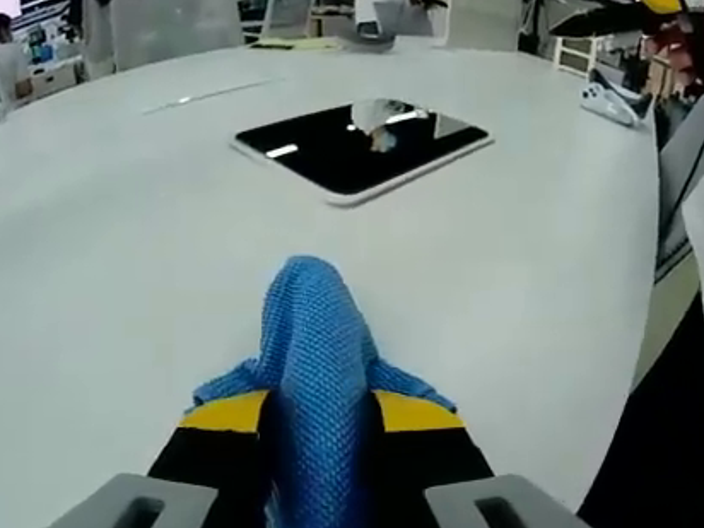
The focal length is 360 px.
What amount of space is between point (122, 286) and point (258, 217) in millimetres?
97

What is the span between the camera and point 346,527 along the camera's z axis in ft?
0.241

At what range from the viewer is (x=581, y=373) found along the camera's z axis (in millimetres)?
144

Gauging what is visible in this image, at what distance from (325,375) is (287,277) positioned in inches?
1.94

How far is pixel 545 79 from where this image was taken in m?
0.838

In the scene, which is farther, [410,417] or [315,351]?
[315,351]

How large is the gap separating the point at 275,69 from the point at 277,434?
0.701 meters

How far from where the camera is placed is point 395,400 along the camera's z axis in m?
0.100

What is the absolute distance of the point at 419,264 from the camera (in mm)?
199

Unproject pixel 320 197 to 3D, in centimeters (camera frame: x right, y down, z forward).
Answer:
(-2.2, -4.6, 24.6)

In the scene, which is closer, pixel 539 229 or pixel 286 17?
pixel 539 229

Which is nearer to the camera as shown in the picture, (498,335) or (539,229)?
(498,335)

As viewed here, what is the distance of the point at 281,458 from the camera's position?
8.9cm

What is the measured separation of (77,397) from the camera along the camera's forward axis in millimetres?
116

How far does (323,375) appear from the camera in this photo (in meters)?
0.107

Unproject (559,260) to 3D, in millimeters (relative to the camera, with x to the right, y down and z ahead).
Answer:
(136, 0, 208)

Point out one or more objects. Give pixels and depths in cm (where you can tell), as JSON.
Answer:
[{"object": "mirror", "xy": [361, 146]}, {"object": "blue woven cleaning cloth", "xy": [315, 383], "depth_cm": 10.5}, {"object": "white table", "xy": [50, 281], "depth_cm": 16.4}]

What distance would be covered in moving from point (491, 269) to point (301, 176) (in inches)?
5.82
